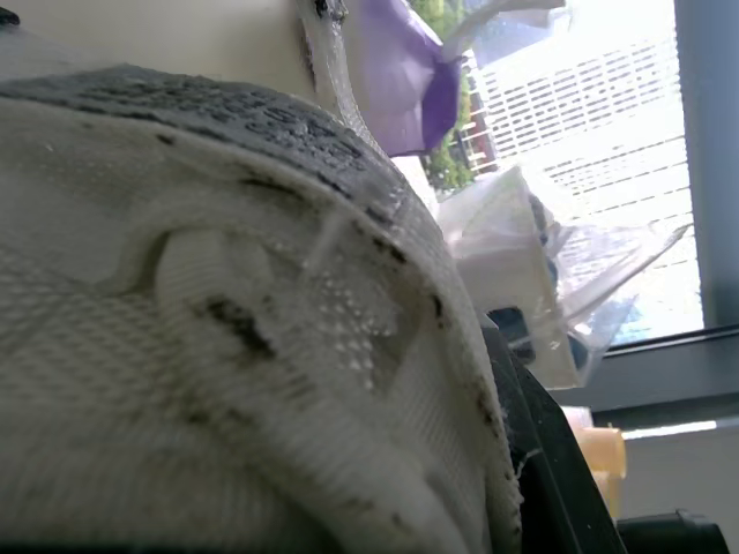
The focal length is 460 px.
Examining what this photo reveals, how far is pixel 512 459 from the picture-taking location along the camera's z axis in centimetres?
6.1

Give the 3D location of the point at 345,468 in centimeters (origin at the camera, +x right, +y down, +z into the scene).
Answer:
(-0.3, 1.9, 4.7)

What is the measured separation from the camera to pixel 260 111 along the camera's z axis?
5.9 cm

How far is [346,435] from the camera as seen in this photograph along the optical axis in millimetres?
48

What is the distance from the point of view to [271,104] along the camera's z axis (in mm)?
61

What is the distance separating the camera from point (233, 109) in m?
0.057

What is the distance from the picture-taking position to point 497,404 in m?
0.060

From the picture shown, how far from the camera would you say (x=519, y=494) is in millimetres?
59

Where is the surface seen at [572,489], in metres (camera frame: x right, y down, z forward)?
(0.026, 0.028, 0.059)

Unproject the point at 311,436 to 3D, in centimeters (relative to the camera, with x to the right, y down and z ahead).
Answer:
(-0.6, 1.6, 4.6)

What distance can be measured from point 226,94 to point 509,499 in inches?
2.53

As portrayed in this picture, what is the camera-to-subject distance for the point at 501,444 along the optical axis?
2.33 inches

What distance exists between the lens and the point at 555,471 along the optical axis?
0.199 ft
